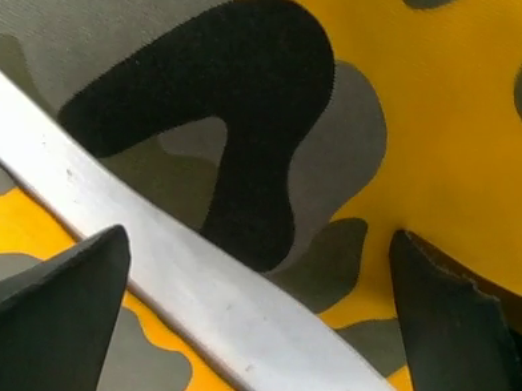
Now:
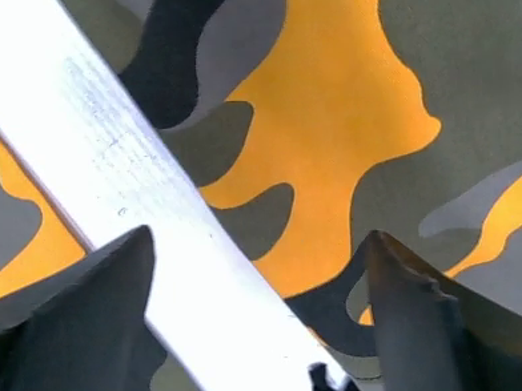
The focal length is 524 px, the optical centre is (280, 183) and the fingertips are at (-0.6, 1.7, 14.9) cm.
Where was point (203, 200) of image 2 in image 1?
[324, 325]
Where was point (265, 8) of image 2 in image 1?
[363, 125]
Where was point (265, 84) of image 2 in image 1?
[376, 203]
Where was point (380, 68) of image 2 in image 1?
out of view
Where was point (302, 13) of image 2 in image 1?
[410, 124]
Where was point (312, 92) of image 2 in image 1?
[438, 206]
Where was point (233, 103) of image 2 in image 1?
[340, 221]
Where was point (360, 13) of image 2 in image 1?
[488, 112]
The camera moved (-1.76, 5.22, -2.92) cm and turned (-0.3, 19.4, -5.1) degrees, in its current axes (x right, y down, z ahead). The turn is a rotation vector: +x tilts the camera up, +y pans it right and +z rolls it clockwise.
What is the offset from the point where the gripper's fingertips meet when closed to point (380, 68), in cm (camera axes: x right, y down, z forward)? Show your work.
In image 1: out of view, so can't triangulate
Depth ≈ 17.9 cm
Right of the camera = (x - centre x) × depth / focal length = (380 - 280) × 17.9 / 524 = 3.4 cm
Down from the camera = (y - centre y) × depth / focal length = (68 - 183) × 17.9 / 524 = -3.9 cm
From the fingertips = (right, down, depth) - fingertips = (3.4, -3.9, 17.9) - (-0.6, 1.7, 14.9) = (4.0, -5.6, 3.0) cm
Would the fingertips close on that exact spot? no
